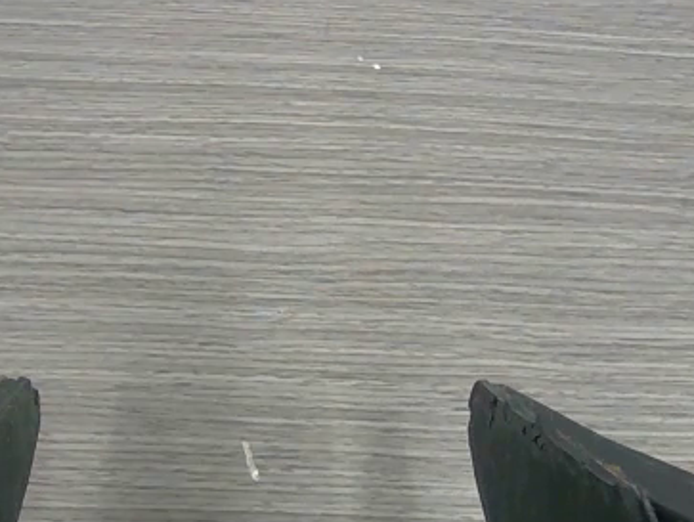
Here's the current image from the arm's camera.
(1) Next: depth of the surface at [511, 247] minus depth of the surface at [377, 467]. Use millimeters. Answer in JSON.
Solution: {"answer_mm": 40}
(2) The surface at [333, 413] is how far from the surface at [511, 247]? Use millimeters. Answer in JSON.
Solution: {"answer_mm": 79}
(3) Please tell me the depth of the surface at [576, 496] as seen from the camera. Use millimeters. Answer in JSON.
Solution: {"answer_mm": 103}
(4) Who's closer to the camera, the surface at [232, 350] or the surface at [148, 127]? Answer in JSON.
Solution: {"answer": "surface at [232, 350]"}
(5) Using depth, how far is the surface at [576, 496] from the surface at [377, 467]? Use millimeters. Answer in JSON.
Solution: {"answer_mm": 102}
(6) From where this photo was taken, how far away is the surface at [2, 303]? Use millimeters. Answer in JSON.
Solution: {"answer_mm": 207}
